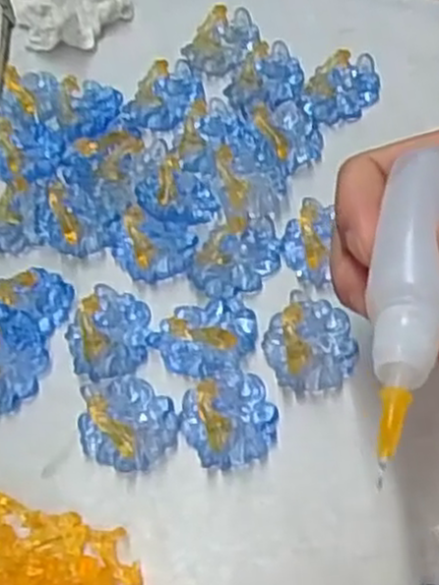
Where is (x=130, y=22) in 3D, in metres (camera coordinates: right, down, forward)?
(-0.041, -0.127, 0.386)

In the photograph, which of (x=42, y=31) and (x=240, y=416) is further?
(x=42, y=31)

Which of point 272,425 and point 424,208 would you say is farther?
point 272,425

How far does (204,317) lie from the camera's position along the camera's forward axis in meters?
0.281

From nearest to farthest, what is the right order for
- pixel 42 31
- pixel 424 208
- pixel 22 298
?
pixel 424 208 < pixel 22 298 < pixel 42 31

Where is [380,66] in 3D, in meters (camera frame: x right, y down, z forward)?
(0.069, -0.095, 0.328)

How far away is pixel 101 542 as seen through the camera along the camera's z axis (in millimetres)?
239

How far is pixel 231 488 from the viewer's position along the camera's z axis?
243 mm

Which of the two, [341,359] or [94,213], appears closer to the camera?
[341,359]

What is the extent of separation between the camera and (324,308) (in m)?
0.270

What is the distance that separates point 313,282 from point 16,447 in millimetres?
119

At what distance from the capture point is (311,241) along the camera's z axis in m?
0.280

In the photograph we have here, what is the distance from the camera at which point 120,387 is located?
0.271 meters

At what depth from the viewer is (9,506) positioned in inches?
10.04

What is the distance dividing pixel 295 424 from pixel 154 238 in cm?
9.6

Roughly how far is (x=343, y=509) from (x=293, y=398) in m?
0.042

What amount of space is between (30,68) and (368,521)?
10.70 inches

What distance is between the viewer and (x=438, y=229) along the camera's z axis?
0.599 feet

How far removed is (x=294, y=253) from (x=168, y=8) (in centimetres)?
16.9

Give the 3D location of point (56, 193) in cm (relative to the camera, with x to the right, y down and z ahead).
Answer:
(-6.1, -3.7, 30.7)

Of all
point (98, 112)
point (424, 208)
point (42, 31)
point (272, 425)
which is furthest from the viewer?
point (42, 31)

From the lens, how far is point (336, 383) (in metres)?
0.251

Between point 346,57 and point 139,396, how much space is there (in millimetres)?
164
